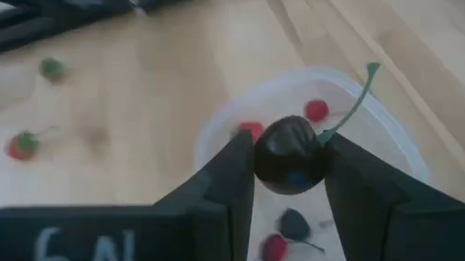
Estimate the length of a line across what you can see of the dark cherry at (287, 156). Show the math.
Real size ≈ 2.5 cm
Opposite edges: (268, 127), (308, 189)
Size in the image = √((308 − 268)² + (189 − 127)²) = 74 px
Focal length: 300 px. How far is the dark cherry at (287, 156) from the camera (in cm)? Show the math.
Distance from the camera = focal length × real size ÷ size in the image = 300 × 2.5 ÷ 74 = 10.1 cm
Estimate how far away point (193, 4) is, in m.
0.425
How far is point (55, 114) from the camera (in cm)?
34.9
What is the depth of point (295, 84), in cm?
31.0
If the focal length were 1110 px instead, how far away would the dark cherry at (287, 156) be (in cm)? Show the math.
Distance from the camera = focal length × real size ÷ size in the image = 1110 × 2.5 ÷ 74 = 37.5 cm
